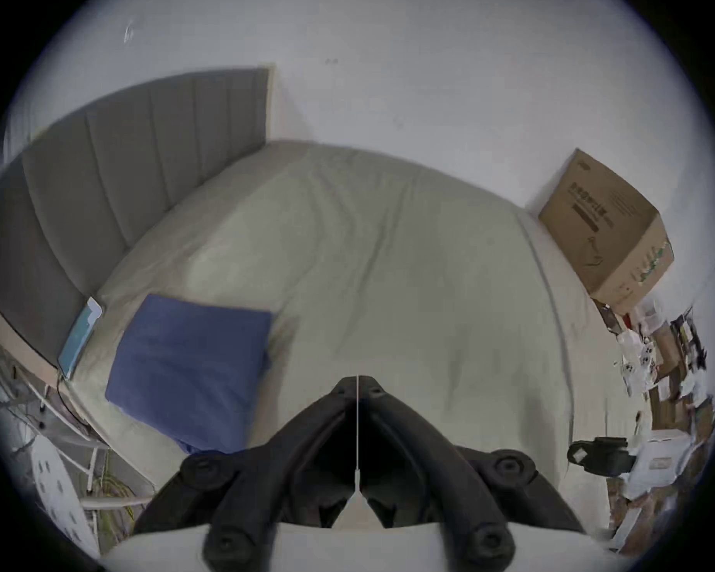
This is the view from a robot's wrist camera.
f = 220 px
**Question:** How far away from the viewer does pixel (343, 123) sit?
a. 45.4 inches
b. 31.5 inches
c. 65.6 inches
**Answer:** b. 31.5 inches

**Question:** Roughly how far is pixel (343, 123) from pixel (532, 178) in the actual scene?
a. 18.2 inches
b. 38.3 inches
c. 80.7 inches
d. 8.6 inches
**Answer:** b. 38.3 inches

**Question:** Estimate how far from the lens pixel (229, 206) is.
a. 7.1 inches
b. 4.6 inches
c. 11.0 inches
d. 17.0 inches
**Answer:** d. 17.0 inches

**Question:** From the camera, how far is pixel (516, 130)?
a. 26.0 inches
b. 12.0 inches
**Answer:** a. 26.0 inches

